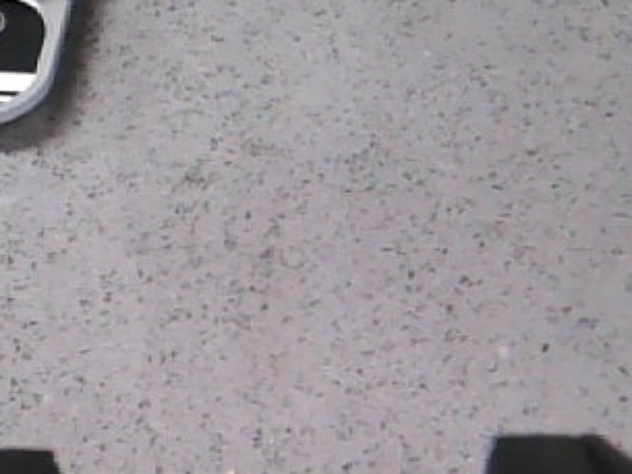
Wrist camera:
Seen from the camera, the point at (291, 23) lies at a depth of 35 centimeters.
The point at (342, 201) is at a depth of 31 centimeters.
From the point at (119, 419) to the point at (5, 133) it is 11 centimeters.
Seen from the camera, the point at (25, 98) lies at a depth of 30 centimeters.
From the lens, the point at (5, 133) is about 32 centimeters away.
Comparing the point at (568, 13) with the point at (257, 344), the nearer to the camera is the point at (257, 344).
